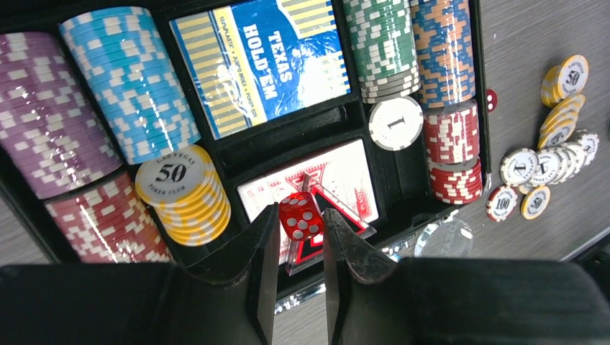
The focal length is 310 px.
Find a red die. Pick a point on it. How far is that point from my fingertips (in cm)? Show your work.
Where the fingertips would meet: pixel (298, 211), depth ≈ 14.9 cm
Red die: pixel (301, 221), depth ≈ 14.8 cm
Forward = object depth - fingertip depth = 14.8 - 14.9 = -0.1 cm
Right of the fingertips ≈ 0.2 cm
Down from the fingertips ≈ 0.4 cm
Total distance = √(forward² + right² + down²) = √((-0.1)² + 0.2² + 0.4²) = 0.5 cm
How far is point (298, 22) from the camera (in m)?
0.18
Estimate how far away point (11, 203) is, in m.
0.15
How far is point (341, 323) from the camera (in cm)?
7.1
